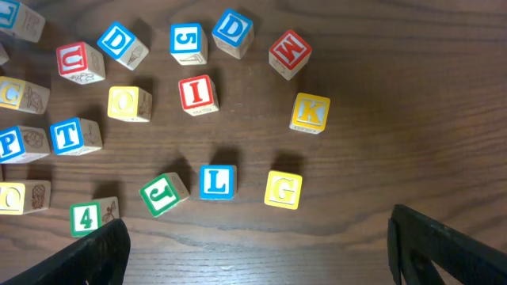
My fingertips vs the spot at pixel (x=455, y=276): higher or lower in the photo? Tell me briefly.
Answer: In the photo, the fingertips appear higher than the spot at pixel (x=455, y=276).
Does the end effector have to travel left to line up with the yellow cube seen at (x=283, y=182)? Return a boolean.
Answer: false
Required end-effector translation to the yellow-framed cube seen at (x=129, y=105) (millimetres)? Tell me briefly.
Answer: Should be 117 millimeters left, 0 millimeters up and 165 millimeters forward.
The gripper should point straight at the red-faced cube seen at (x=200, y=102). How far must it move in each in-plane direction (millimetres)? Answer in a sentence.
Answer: You'd go 49 millimeters left and 4 millimeters up.
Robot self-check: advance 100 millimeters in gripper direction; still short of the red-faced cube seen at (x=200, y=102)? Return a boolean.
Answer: true
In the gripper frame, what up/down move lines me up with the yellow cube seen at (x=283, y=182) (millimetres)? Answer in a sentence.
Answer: The TCP, moving up or down in the gripper's own frame to center on the yellow cube seen at (x=283, y=182), needs to go 57 millimeters down.
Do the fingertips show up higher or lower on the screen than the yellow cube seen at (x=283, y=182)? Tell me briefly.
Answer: In the image, the fingertips appear lower than the yellow cube seen at (x=283, y=182).
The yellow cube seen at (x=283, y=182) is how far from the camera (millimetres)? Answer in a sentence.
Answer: I'd say 229 millimeters.
